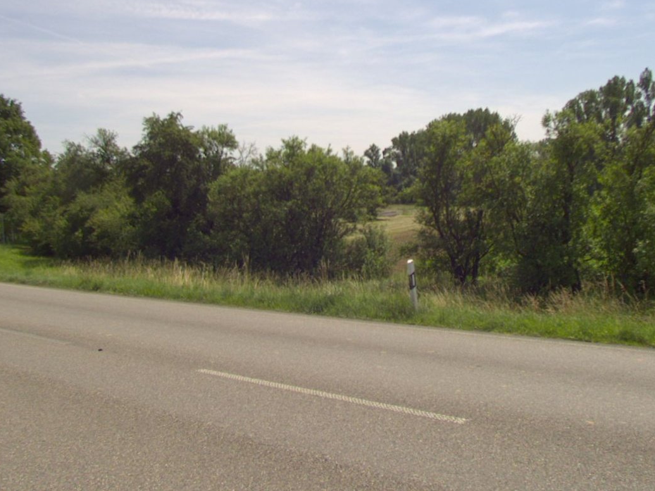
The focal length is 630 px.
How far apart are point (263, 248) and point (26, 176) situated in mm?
37854

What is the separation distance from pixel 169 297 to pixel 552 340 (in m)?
9.10

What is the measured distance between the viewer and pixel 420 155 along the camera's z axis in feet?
64.7

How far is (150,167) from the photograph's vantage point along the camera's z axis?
2862cm

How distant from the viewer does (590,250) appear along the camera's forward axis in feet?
56.1

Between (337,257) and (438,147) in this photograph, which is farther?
(337,257)

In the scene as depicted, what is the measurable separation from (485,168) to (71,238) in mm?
25823

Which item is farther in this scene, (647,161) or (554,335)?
(647,161)

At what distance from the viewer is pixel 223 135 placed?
2763 cm

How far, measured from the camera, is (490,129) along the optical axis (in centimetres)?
1985

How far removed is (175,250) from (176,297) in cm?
1523

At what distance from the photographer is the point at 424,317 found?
10453 millimetres

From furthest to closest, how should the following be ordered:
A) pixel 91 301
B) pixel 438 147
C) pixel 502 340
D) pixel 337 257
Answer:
pixel 337 257
pixel 438 147
pixel 91 301
pixel 502 340

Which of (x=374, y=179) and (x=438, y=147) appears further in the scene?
(x=374, y=179)

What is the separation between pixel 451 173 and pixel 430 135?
2.25m

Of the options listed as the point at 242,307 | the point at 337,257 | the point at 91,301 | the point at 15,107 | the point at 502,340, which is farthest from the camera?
the point at 15,107

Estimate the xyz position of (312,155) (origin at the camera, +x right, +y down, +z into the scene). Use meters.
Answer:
(-0.55, -3.12, 22.40)

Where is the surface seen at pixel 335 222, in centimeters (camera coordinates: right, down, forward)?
(27, -89, 2461)

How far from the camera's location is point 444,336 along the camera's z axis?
9027mm

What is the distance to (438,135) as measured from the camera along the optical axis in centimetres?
1885

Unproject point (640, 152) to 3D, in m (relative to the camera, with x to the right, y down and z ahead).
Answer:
(7.67, -2.23, 15.82)

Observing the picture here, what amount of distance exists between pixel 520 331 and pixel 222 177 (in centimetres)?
1977

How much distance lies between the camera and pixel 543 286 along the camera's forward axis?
56.0 feet
